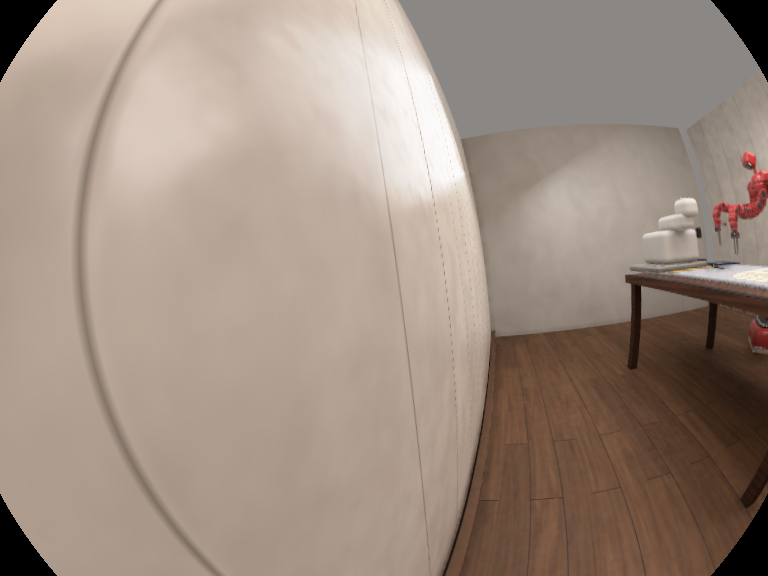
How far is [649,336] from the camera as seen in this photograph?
1726mm

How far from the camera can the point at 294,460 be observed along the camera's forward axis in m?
0.132

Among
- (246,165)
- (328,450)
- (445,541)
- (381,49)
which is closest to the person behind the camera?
(246,165)

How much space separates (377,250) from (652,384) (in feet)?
7.085

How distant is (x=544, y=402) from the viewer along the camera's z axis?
4.634 ft

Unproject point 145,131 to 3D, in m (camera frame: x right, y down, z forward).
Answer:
(-0.105, -0.069, 0.066)

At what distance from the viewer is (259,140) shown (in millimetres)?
132

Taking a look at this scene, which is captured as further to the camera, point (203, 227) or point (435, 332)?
point (435, 332)

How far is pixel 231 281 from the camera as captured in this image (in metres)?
0.115

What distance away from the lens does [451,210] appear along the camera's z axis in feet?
2.791

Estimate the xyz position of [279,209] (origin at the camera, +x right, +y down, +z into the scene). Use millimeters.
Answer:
(-65, -49, 149)

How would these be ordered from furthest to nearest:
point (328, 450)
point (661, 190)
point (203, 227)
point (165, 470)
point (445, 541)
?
point (661, 190)
point (445, 541)
point (328, 450)
point (203, 227)
point (165, 470)

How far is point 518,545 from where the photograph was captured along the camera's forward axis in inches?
19.90

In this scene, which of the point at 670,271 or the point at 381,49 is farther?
the point at 670,271

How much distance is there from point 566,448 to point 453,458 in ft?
2.955

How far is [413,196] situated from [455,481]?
750mm

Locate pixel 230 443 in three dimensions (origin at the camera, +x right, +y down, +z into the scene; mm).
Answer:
(-75, 76, 97)

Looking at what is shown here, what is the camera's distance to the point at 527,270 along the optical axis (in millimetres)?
2891

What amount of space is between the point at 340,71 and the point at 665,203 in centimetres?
425.3

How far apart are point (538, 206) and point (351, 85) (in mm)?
3245

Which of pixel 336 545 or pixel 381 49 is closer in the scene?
pixel 336 545

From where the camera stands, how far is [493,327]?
3.132m

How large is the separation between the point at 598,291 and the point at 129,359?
3701 millimetres
